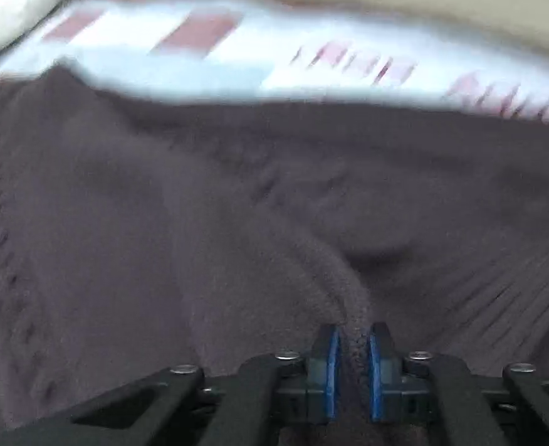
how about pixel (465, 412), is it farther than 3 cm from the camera yes
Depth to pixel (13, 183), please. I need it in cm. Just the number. 23.1
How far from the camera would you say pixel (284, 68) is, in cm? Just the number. 31.4
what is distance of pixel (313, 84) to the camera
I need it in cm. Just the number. 29.7
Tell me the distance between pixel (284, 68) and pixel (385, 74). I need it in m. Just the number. 0.070
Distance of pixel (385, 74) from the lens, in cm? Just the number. 29.0
